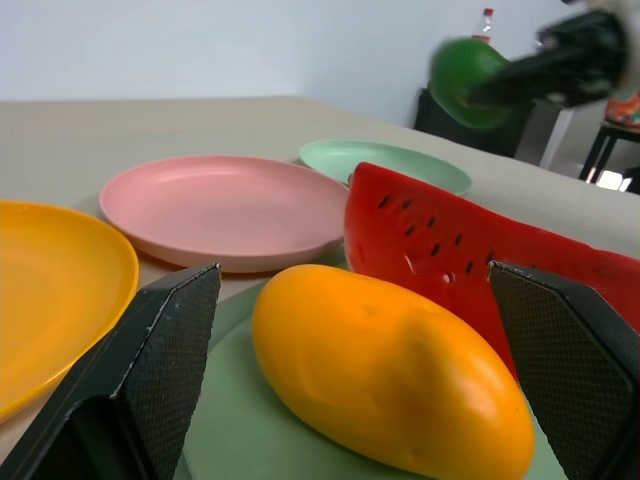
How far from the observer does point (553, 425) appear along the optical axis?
0.245 ft

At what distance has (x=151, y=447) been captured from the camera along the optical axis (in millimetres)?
62

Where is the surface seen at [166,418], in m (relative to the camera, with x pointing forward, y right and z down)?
(0.067, -0.027, 0.030)

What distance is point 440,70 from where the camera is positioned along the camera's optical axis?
0.304 metres

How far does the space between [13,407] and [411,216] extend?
0.592 ft

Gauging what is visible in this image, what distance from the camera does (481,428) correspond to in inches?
4.42

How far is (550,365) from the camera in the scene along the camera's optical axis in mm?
76

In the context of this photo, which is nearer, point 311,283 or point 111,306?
point 311,283

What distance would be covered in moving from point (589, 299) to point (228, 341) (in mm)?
155

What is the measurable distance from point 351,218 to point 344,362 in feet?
0.356

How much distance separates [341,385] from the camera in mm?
126

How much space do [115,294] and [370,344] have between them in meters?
0.146

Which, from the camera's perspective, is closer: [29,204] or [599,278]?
[599,278]

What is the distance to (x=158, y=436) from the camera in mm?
64

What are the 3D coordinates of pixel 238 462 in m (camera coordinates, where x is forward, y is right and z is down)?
(0.137, -0.029, 0.078)

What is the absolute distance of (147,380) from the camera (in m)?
0.062

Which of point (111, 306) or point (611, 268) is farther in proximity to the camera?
point (111, 306)

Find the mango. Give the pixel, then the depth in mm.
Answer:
[395,375], 121 mm
